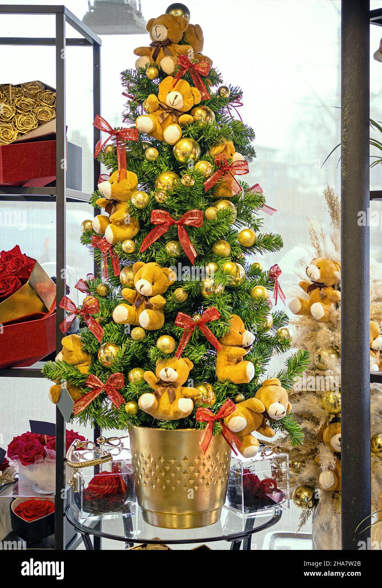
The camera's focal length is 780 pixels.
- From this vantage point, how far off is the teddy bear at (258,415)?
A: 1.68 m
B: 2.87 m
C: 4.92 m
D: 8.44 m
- A
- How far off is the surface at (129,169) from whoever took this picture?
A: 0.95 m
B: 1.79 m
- B
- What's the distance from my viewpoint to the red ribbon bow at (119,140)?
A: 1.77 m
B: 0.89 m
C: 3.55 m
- A
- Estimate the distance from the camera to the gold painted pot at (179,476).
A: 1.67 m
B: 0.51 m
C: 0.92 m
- A
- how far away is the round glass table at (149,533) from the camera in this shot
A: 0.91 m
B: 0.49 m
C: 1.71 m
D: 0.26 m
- C
